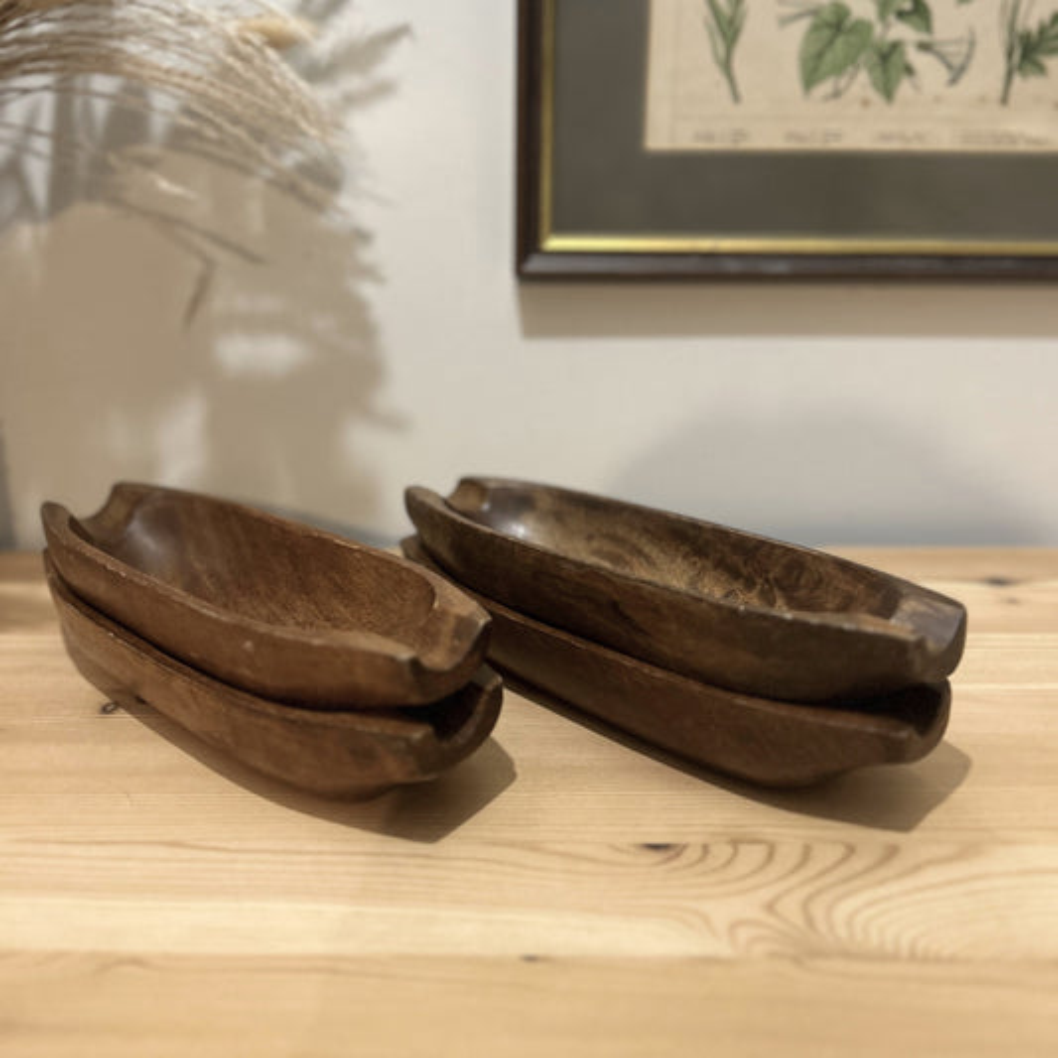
From where this photo was taken, how far away is the teak wooden bowl at 691,590 (millimeters)? Answer in a sentence.
Answer: That's 476 millimetres.
